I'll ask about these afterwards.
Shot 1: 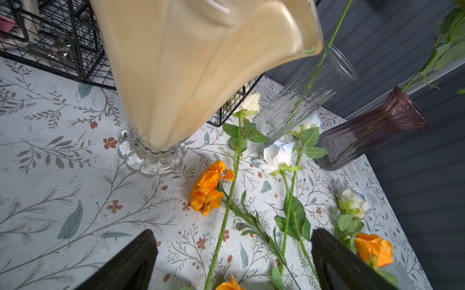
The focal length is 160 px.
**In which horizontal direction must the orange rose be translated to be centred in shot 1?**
Left.

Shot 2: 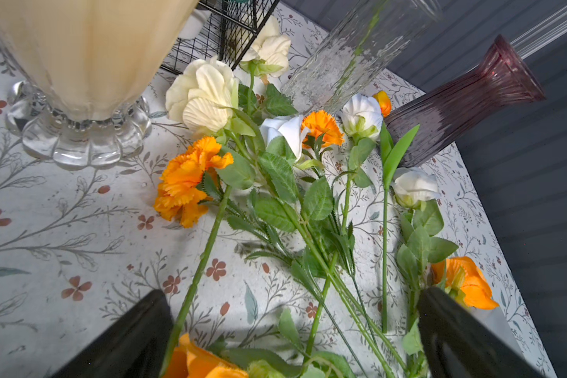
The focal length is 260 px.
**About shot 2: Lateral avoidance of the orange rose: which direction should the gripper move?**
Right.

